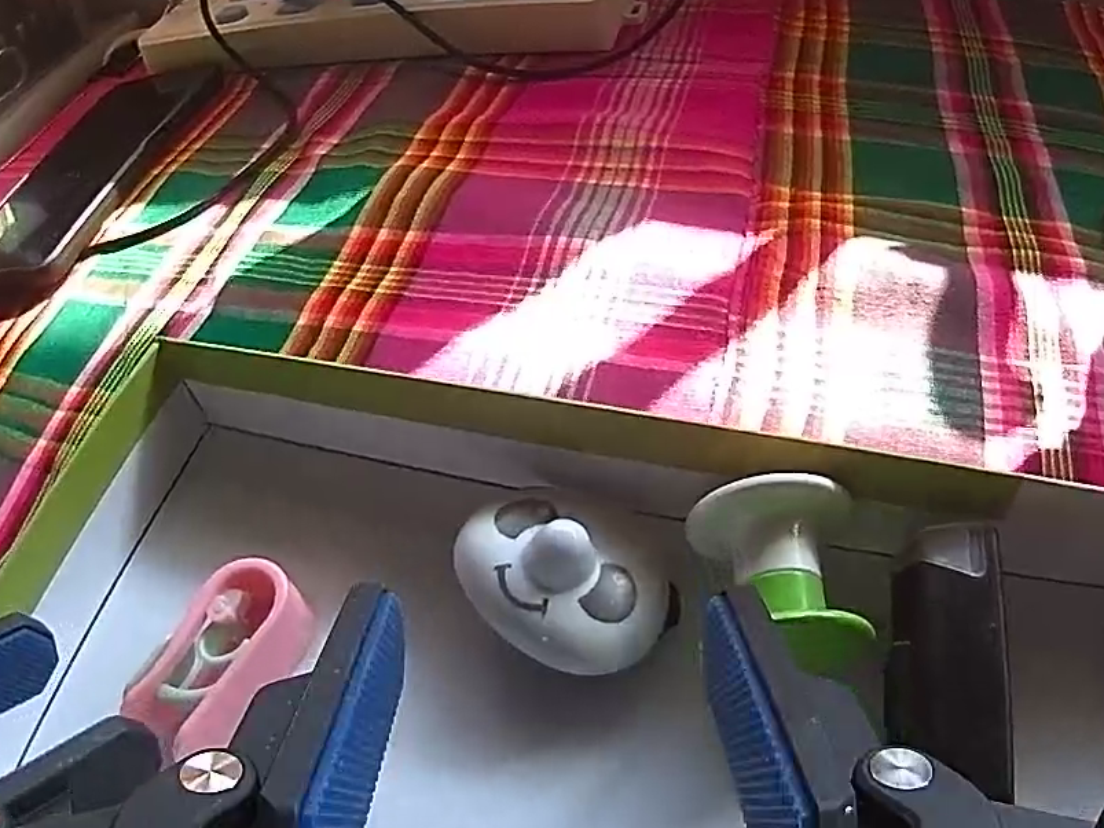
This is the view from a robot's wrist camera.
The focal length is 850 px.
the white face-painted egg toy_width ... 44 millimeters
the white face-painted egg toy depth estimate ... 157 millimeters
